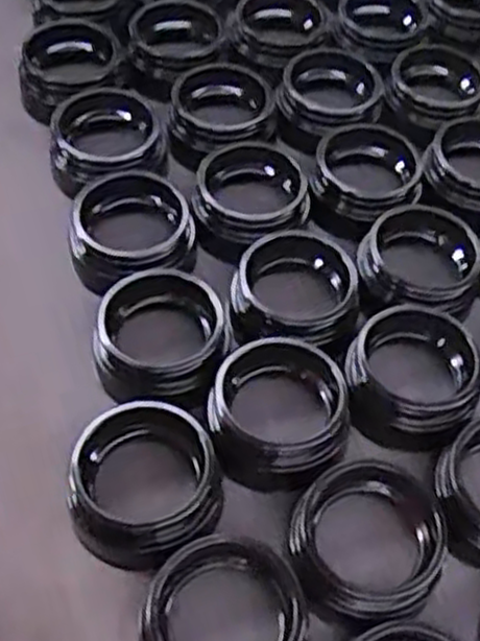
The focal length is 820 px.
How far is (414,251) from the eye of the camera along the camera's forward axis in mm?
452

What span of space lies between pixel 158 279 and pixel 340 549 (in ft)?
0.511

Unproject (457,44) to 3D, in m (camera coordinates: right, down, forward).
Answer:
(0.152, -0.192, 0.568)

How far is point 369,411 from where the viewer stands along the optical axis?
395mm

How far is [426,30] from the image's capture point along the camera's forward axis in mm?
559

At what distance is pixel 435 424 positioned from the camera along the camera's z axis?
15.08 inches

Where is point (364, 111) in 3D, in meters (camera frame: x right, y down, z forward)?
(0.076, -0.126, 0.494)

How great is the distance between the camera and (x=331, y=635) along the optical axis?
34.1cm

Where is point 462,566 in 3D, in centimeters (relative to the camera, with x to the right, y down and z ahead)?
(9.7, 10.7, 35.4)

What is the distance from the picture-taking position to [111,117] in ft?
1.620

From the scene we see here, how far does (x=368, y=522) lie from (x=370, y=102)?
0.854ft

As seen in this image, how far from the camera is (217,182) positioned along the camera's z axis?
475mm

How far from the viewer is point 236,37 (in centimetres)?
57.0

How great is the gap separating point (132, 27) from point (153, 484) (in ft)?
1.024

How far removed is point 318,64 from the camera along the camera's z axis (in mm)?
526

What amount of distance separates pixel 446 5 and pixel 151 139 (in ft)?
0.817
